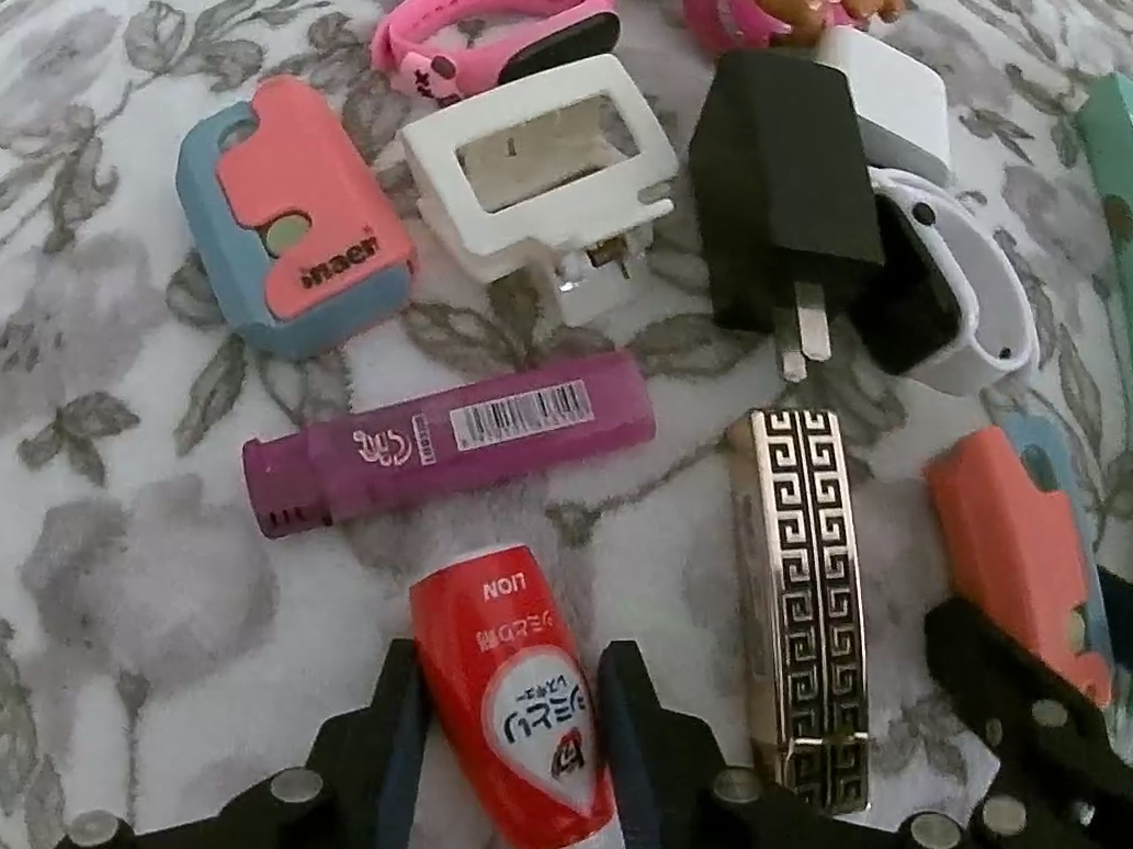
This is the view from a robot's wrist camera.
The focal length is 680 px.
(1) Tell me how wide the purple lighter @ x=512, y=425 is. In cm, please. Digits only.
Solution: 2.0
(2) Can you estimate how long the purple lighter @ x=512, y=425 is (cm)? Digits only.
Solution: 8.1
